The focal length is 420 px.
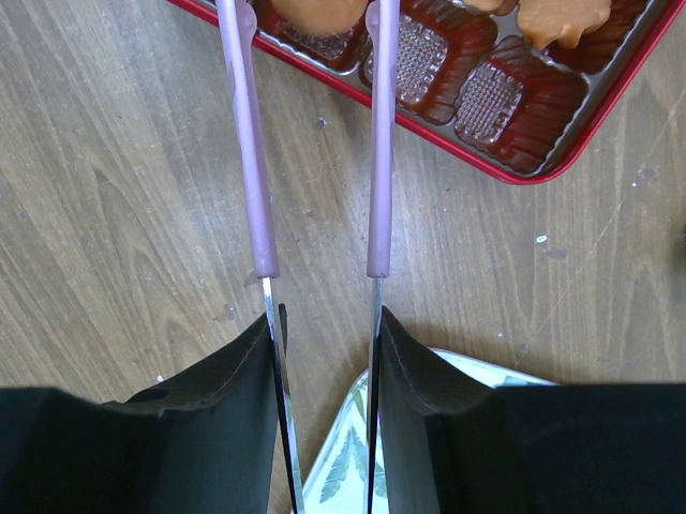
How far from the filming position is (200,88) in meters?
0.200

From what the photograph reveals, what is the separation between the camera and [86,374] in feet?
0.835

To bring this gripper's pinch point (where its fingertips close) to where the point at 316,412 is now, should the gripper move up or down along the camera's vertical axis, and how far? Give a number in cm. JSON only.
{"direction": "down", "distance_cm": 8.1}

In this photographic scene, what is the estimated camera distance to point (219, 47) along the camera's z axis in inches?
7.65

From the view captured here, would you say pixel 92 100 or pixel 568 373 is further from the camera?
pixel 568 373

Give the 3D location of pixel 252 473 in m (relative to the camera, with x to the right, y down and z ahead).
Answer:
(-0.021, 0.048, 0.093)

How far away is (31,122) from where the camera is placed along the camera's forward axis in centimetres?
20.1

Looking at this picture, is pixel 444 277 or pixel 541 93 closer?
pixel 541 93

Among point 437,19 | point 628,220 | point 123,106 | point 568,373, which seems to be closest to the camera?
point 437,19

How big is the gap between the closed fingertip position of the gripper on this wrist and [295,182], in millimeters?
94

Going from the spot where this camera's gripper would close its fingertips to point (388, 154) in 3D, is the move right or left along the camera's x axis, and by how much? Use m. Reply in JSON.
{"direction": "right", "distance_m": 0.017}

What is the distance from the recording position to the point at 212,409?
6.7 centimetres

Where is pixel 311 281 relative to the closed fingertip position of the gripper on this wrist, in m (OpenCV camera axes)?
(-0.014, -0.007, 0.092)

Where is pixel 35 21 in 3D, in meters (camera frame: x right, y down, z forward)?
(-0.138, -0.106, 0.186)

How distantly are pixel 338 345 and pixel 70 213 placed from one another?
164mm

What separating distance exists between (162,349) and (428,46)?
22.1 cm

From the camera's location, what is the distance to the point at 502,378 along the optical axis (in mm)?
261

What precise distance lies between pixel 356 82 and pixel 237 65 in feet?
0.190

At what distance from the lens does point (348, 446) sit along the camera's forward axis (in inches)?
11.06

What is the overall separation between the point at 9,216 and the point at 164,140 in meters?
0.093

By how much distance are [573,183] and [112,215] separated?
0.817 ft

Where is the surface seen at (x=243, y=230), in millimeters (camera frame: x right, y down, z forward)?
(-55, -15, 227)

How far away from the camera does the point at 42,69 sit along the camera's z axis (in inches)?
7.59

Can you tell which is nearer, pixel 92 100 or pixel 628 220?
pixel 92 100

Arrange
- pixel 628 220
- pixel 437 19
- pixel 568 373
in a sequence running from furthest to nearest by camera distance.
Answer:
pixel 568 373 → pixel 628 220 → pixel 437 19

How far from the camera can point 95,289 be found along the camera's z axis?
235 millimetres

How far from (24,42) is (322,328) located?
0.202m
